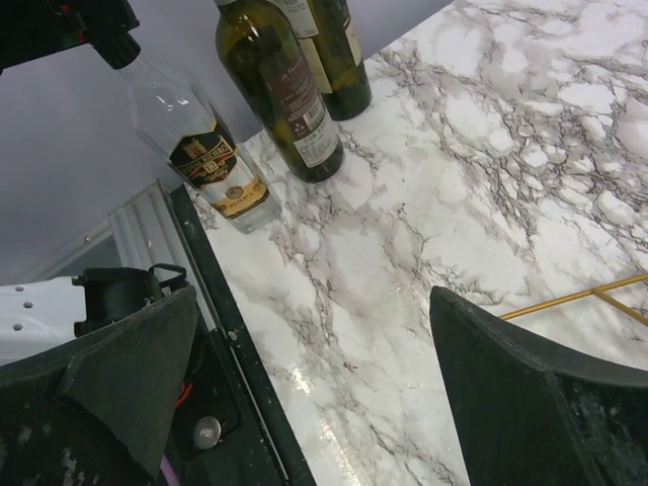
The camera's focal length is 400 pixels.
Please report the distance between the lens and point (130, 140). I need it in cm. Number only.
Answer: 53.9
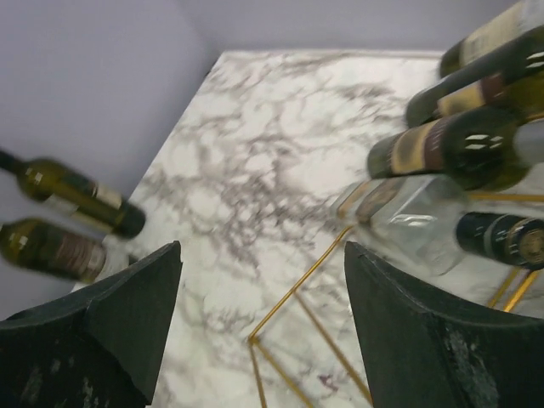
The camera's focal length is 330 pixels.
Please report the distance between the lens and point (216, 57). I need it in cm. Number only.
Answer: 81.9
